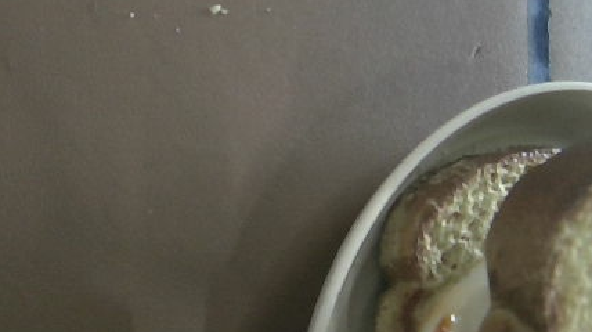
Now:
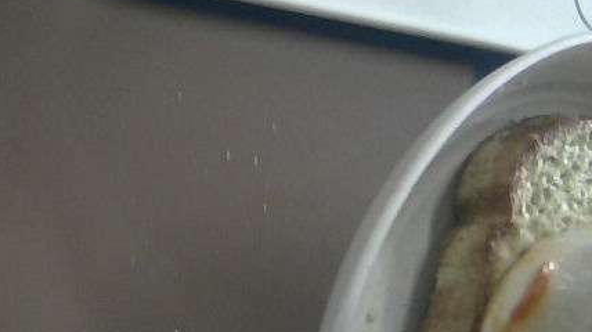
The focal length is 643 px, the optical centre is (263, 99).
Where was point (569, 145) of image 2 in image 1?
moved
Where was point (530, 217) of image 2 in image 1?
moved
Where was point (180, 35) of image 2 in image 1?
out of view
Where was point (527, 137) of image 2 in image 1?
moved
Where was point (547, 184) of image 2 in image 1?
moved
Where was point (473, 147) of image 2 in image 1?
moved
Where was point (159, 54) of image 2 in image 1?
out of view
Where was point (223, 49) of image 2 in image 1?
out of view
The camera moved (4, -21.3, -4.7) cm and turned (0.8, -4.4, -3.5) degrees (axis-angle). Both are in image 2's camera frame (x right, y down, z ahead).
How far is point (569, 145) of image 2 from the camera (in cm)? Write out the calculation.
Match in image 1: it moved, so can't triangulate
Estimated depth ≈ 17.5 cm
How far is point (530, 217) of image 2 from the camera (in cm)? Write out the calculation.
Match in image 1: it moved, so can't triangulate
Estimated depth ≈ 16.2 cm
